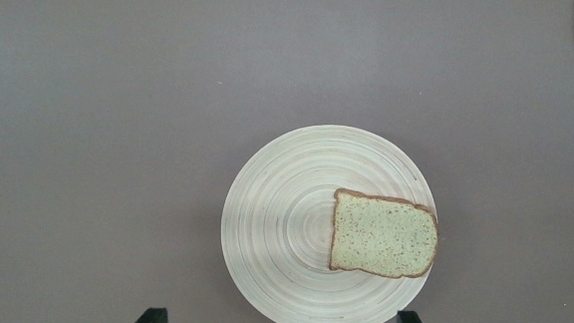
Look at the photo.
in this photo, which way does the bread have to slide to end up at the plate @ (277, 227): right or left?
left
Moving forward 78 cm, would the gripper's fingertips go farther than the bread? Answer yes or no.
yes
